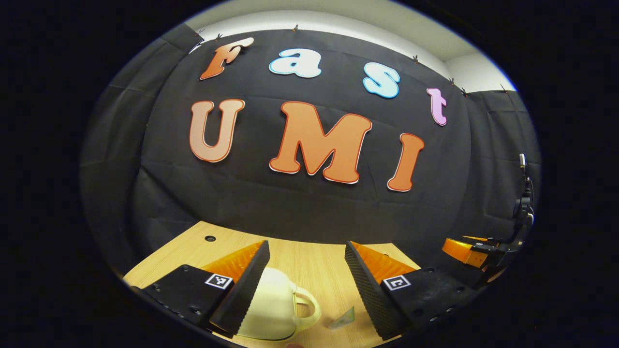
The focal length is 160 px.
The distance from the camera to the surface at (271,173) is 63.3 centimetres.
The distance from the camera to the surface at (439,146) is 65.5 centimetres.
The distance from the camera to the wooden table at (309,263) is 58.7 centimetres.
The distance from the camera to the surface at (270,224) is 68.2 centimetres.
